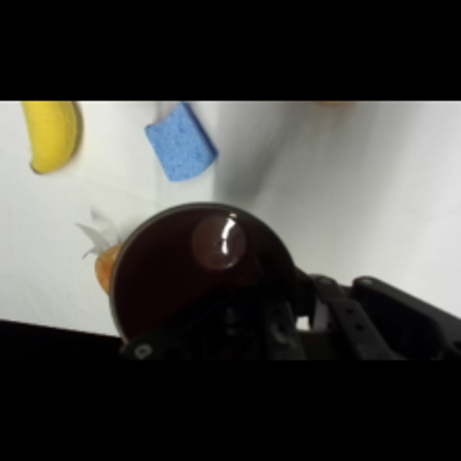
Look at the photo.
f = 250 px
Estimate the real-world distance between the yellow banana at (52,126) and the blue block at (184,151).
(A) 15.8 centimetres
(B) 22.8 centimetres
(A)
How far back from the lens is the yellow banana at (52,126)?
(A) 28.8 centimetres
(B) 13.6 centimetres
(A)
The blue block at (184,151): how wide?
(A) 5.8 centimetres
(B) 2.8 centimetres
(A)
depth from camera for the blue block at (184,151)
(A) 27.8 centimetres
(B) 14.2 centimetres
(A)
